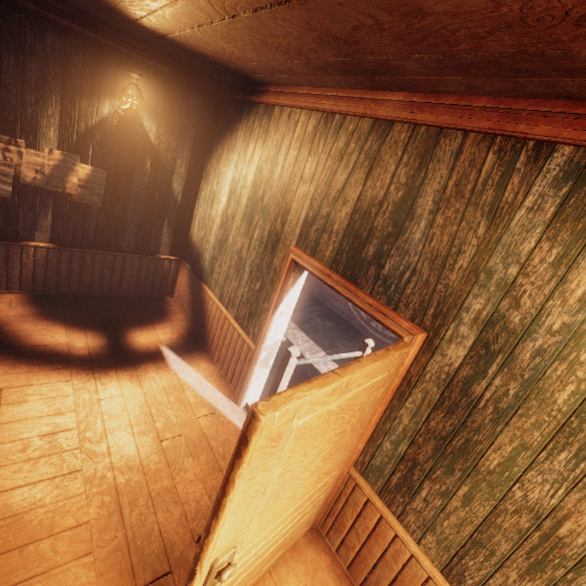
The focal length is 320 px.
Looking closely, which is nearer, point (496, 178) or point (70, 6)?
point (496, 178)

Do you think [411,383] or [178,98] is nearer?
[411,383]

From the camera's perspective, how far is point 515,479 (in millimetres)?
2032

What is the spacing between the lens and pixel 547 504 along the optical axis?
75.3 inches

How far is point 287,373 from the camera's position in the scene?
4.26 metres

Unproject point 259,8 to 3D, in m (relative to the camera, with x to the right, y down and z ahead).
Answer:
(-0.22, -1.83, 2.02)

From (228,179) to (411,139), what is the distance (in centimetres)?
311

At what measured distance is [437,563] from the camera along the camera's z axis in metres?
2.38

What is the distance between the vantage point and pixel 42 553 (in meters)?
2.35

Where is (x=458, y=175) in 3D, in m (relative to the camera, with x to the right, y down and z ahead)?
(1.20, -0.86, 2.33)

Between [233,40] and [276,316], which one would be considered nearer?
[233,40]

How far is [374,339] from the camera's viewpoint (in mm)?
9638

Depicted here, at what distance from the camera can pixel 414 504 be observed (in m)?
2.52

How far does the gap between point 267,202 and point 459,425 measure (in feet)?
10.5

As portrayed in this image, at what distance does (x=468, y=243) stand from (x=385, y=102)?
1.45 meters

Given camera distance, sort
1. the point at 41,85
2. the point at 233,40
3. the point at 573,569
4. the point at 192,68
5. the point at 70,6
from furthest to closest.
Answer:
the point at 192,68 → the point at 41,85 → the point at 70,6 → the point at 233,40 → the point at 573,569

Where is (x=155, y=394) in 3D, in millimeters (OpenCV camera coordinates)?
(-1756, 1292, 4051)

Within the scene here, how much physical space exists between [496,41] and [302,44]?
139 centimetres

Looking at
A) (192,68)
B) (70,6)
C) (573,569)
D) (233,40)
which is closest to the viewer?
(573,569)

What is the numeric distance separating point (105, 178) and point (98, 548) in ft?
15.2

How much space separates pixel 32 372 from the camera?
371 centimetres

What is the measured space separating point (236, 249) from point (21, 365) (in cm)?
298

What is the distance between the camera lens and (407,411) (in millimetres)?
2586
